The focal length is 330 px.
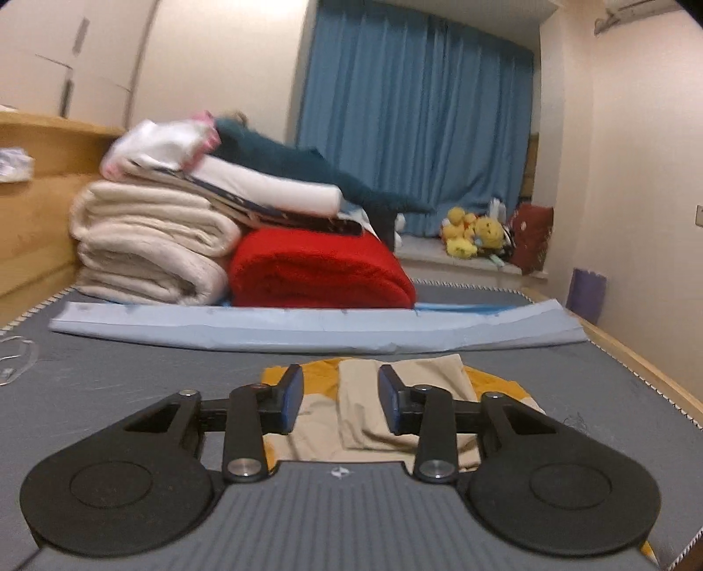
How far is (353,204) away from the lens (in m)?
1.185

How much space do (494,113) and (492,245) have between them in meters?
1.196

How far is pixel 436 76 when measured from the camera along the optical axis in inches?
74.09

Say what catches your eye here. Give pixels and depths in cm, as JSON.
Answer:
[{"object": "red blanket", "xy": [317, 272], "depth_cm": 95.3}, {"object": "grey mattress", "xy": [132, 374], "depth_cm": 60.3}, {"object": "folded light-blue sheet", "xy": [308, 327], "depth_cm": 88.7}]

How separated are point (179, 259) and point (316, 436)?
2.186 ft

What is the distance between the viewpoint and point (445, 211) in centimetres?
216.2

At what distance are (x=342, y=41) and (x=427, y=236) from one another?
153.8 cm

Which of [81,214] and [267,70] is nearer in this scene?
[81,214]

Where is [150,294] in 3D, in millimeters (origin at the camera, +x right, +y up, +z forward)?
(-601, -4, 890)

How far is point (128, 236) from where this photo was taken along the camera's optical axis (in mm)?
852

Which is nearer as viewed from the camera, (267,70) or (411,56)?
(267,70)

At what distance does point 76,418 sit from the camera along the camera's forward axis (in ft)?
1.386

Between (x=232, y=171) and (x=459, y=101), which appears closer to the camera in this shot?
(x=232, y=171)

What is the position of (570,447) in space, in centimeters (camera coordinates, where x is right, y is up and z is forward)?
(5.3, -3.6, 5.7)

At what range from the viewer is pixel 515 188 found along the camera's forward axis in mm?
2133

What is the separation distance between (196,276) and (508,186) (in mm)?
2211

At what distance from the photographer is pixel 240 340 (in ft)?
2.626

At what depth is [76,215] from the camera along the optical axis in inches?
33.34
